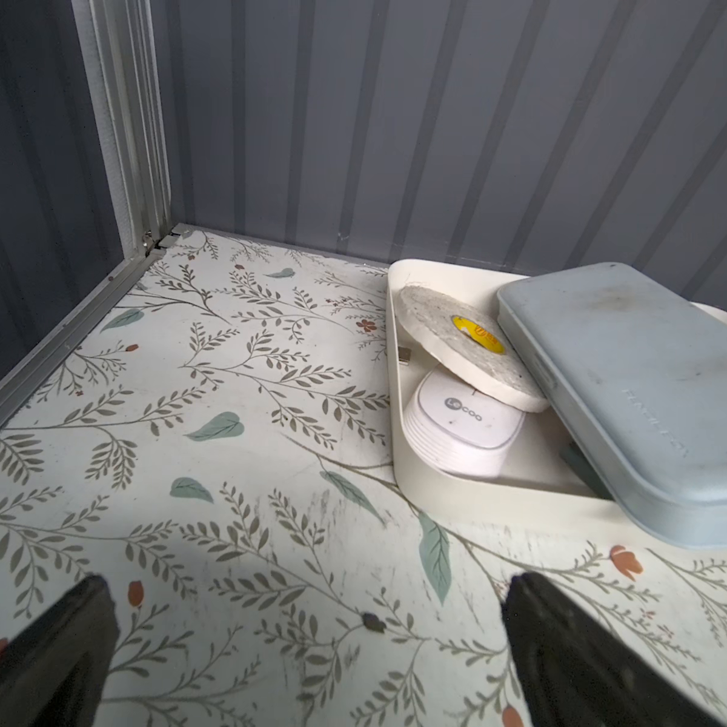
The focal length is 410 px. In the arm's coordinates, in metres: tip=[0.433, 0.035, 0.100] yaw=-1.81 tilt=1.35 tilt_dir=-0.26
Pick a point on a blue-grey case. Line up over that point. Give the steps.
Blue-grey case: pixel (670, 402)
Going straight down, the gripper lands at: (288, 698)
Error right in the picture ≈ 0.157 m
Error up in the picture ≈ 0.083 m
Picture right, in the arm's axes = (cos(yaw), sin(yaw)) = (cos(-1.81), sin(-1.81)) = (-0.237, -0.972)
Picture up, in the arm's axes = (-sin(yaw), cos(yaw)) = (0.972, -0.237)
Move = error right × picture right + error up × picture up = 0.157 × (-0.237, -0.972) + 0.083 × (0.972, -0.237) = (0.043, -0.172) m
New position = tip + move = (0.433, 0.035) + (0.043, -0.172) = (0.476, -0.137) m
Length of the move = √(0.043² + (-0.172)²) = 0.177 m
Lined up before the move (within 0.02 m)? 0.177 ≥ 0.02, so no
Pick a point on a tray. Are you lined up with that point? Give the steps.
Tray: pixel (398, 453)
Going straight down, the gripper lands at: (288, 698)
Error right in the picture ≈ 0.051 m
Error up in the picture ≈ 0.089 m
Picture right, in the arm's axes = (cos(yaw), sin(yaw)) = (cos(-1.81), sin(-1.81)) = (-0.237, -0.972)
Picture up, in the arm's axes = (-sin(yaw), cos(yaw)) = (0.972, -0.237)
Move = error right × picture right + error up × picture up = 0.051 × (-0.237, -0.972) + 0.089 × (0.972, -0.237) = (0.074, -0.071) m
New position = tip + move = (0.433, 0.035) + (0.074, -0.071) = (0.507, -0.036) m
Length of the move = √(0.074² + (-0.071)²) = 0.103 m
Lined up (within 0.02 m)? 0.103 ≥ 0.02, so no
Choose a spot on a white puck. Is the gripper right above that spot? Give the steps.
White puck: pixel (461, 434)
Going straight down, the gripper lands at: (288, 698)
Error right in the picture ≈ 0.083 m
Error up in the picture ≈ 0.095 m
Picture right, in the arm's axes = (cos(yaw), sin(yaw)) = (cos(-1.81), sin(-1.81)) = (-0.237, -0.972)
Picture up, in the arm's axes = (-sin(yaw), cos(yaw)) = (0.972, -0.237)
Move = error right × picture right + error up × picture up = 0.083 × (-0.237, -0.972) + 0.095 × (0.972, -0.237) = (0.073, -0.103) m
New position = tip + move = (0.433, 0.035) + (0.073, -0.103) = (0.506, -0.068) m
Length of the move = √(0.073² + (-0.103)²) = 0.126 m
Lined up (within 0.02 m)? 0.126 ≥ 0.02, so no
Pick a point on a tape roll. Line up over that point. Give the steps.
Tape roll: pixel (461, 338)
Going straight down, the gripper lands at: (288, 698)
Error right in the picture ≈ 0.097 m
Error up in the picture ≈ 0.155 m
Picture right, in the arm's axes = (cos(yaw), sin(yaw)) = (cos(-1.81), sin(-1.81)) = (-0.237, -0.972)
Picture up, in the arm's axes = (-sin(yaw), cos(yaw)) = (0.972, -0.237)
Move = error right × picture right + error up × picture up = 0.097 × (-0.237, -0.972) + 0.155 × (0.972, -0.237) = (0.128, -0.131) m
New position = tip + move = (0.433, 0.035) + (0.128, -0.131) = (0.561, -0.096) m
Length of the move = √(0.128² + (-0.131)²) = 0.183 m
Lined up before the move (within 0.02 m)? 0.183 ≥ 0.02, so no
